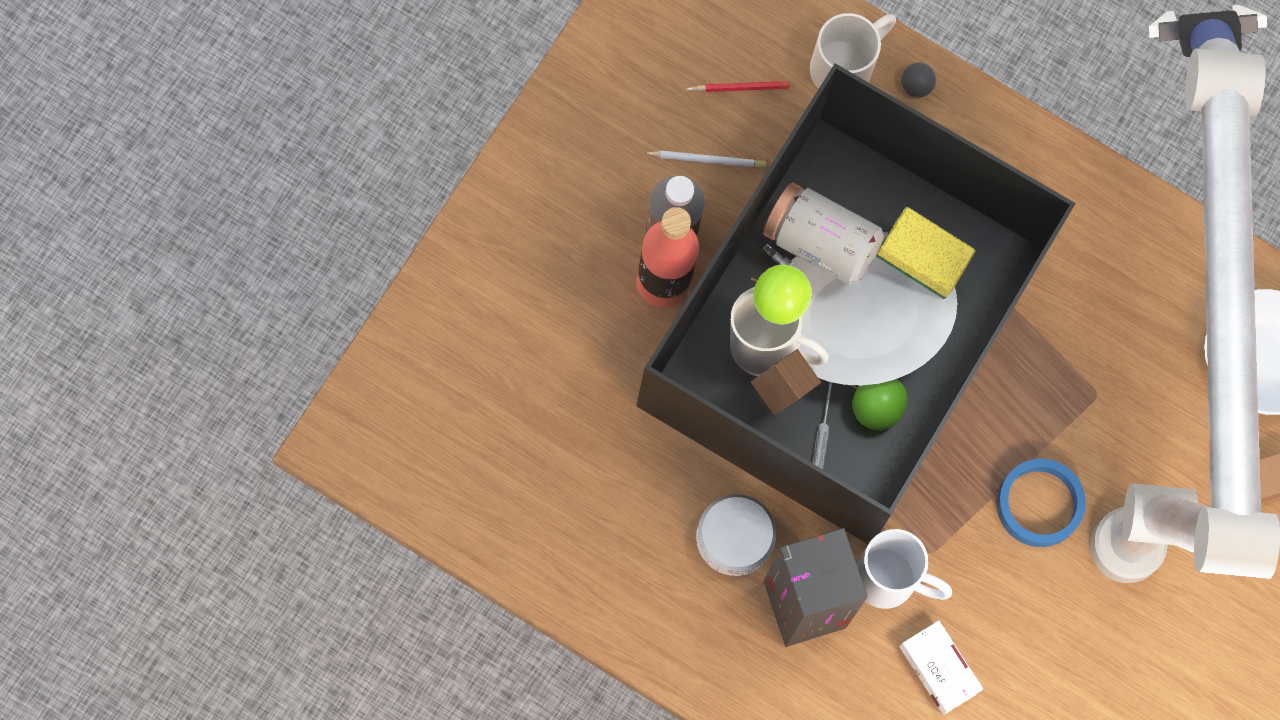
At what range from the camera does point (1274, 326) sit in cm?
351.0

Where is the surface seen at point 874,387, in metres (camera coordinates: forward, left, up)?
(3.412, -0.255, -0.030)

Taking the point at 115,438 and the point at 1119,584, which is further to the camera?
the point at 115,438

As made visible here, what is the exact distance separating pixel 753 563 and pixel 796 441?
15.5 centimetres

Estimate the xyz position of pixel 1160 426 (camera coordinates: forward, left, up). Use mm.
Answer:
(3481, -578, -74)

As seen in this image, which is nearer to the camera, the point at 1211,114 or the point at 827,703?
the point at 1211,114

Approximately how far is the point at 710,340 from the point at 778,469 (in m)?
0.196

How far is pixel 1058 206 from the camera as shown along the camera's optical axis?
338.4cm

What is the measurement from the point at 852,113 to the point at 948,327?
0.264m

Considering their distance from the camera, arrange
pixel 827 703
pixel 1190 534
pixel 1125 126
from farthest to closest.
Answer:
pixel 1125 126, pixel 827 703, pixel 1190 534

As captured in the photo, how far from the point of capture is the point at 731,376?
3467 millimetres

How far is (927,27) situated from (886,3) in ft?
0.225

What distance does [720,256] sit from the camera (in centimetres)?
334.3

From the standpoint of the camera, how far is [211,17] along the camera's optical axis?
446.4 centimetres

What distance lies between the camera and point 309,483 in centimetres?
342.3

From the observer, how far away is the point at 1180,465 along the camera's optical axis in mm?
3471

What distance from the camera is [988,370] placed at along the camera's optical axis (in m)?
3.487
